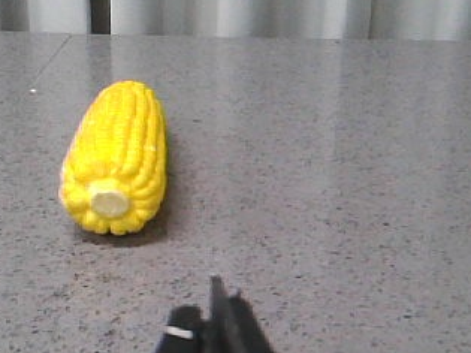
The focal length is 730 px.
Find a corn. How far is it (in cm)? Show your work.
Pixel: (112, 168)
Opposite edges: (66, 157), (165, 157)
Apparent size = 165 - 66 = 99 px
Physical size ~ 4.9 cm
Depth = focal length * physical size / apparent size = 730 * 4.9 / 99 = 36.1 cm
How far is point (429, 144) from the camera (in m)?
0.481
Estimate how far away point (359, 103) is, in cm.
56.0
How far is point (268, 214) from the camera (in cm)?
38.3
